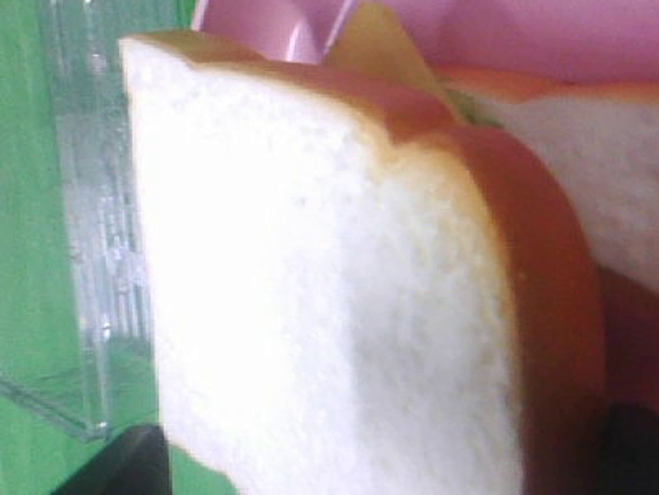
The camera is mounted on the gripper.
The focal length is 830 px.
Question: which of the top slice seen at <340, 358> and pixel <525, 355> does the camera see from farther away
1. the top slice seen at <340, 358>
2. pixel <525, 355>
Answer: 1

Question: When you look at this picture and think about how far things are from the camera, which would you say is nearer, pixel <78, 80> or pixel <429, 239>?
1. pixel <429, 239>
2. pixel <78, 80>
Answer: 1

Question: what depth is pixel <391, 399> at
1. 0.20 meters
2. 0.13 meters
Answer: 2

Question: what depth is pixel <123, 158> at
1. 1.26 meters
2. 0.17 meters
3. 0.34 meters
4. 0.65 meters
Answer: 3

